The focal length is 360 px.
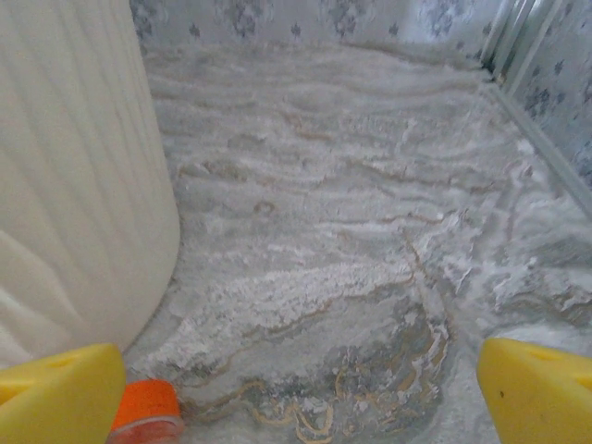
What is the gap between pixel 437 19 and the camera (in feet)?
1.38

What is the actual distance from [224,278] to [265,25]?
32.5 cm

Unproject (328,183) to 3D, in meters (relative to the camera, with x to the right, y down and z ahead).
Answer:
(0.024, -0.029, 0.274)

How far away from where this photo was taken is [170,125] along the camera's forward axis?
0.32 meters

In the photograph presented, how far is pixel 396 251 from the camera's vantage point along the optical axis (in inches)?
9.24

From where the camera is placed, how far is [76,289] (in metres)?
0.14

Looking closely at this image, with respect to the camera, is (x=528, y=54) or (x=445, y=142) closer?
(x=445, y=142)

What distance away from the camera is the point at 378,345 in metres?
0.19

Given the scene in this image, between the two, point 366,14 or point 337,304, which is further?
point 366,14

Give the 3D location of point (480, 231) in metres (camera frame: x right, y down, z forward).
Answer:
(0.126, 0.006, 0.247)

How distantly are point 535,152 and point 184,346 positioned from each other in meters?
0.31

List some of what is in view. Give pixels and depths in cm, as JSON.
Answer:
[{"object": "orange cap", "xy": [143, 412], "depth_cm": 14.3}]

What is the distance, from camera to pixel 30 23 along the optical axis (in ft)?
0.30

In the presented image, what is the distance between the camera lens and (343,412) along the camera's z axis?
0.564 feet

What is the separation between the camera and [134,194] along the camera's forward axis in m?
0.16

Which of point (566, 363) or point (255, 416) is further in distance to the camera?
point (255, 416)

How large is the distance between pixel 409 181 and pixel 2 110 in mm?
248

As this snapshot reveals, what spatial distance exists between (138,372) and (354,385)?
10.9 cm
